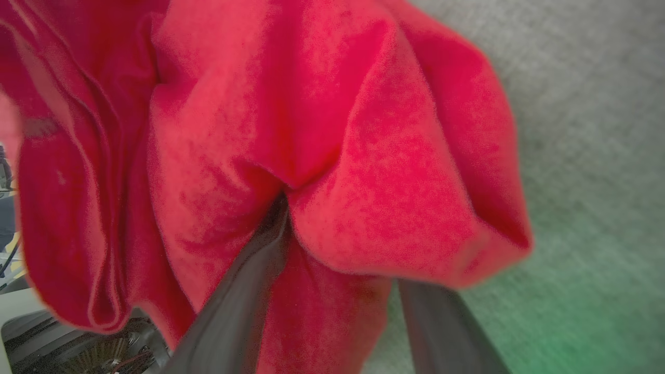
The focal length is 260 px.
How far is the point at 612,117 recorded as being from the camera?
5.4 centimetres

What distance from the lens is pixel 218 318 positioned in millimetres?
60

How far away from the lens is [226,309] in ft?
0.204

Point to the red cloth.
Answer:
[312,104]
